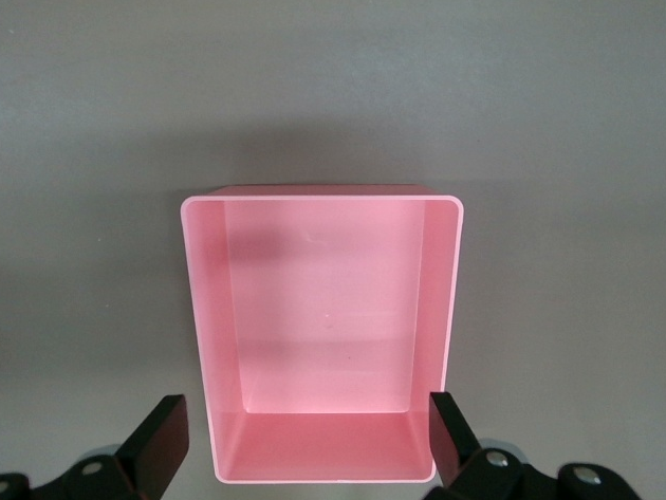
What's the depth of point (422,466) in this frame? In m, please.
0.461m
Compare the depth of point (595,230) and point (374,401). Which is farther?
Point (374,401)
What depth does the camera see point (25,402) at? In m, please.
0.534m
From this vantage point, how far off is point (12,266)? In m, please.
0.469m
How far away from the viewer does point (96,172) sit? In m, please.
0.434m
